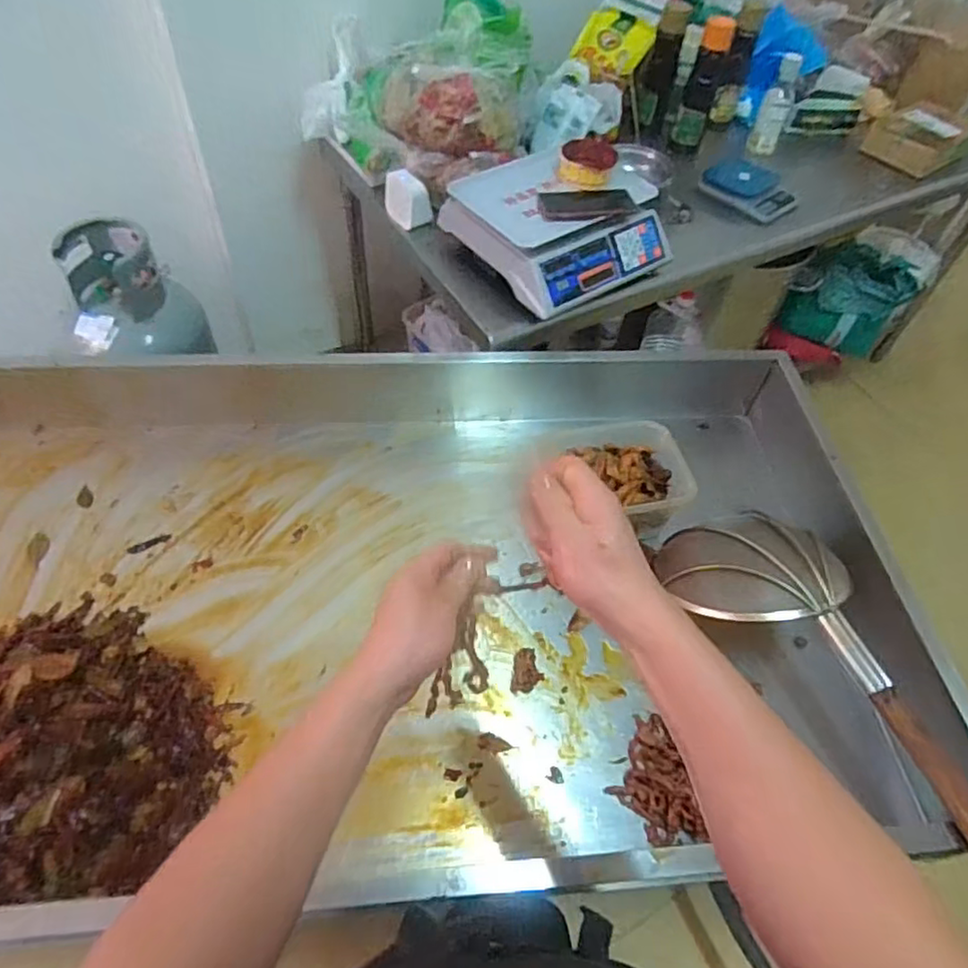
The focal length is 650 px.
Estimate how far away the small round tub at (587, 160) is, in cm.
111.0
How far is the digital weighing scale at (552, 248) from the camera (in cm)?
111.5
